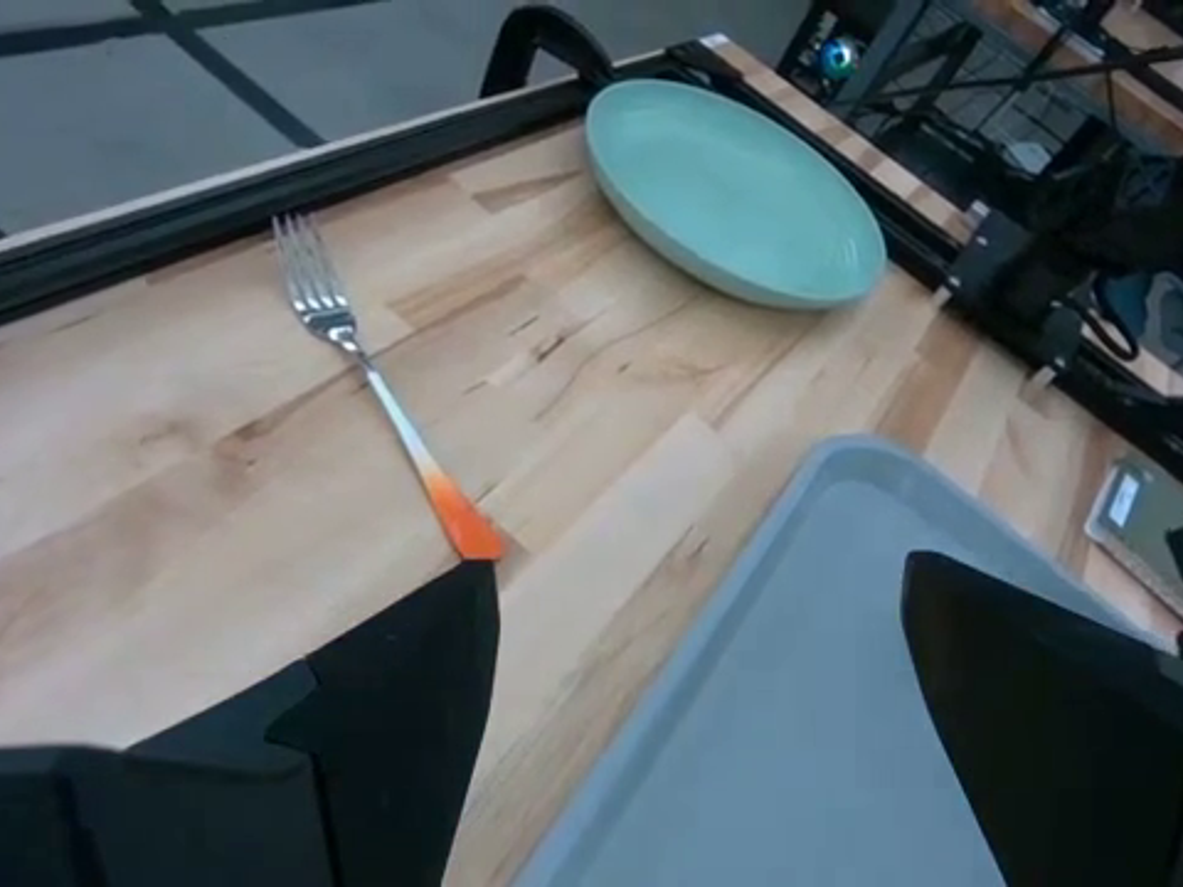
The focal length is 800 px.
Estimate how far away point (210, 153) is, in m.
1.75
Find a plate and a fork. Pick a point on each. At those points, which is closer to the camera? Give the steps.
Plate: pixel (725, 193), depth ≈ 64.6 cm
Fork: pixel (319, 304), depth ≈ 40.5 cm
Depths: 40.5 < 64.6
Answer: fork
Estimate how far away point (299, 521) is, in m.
0.33
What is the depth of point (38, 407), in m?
0.32
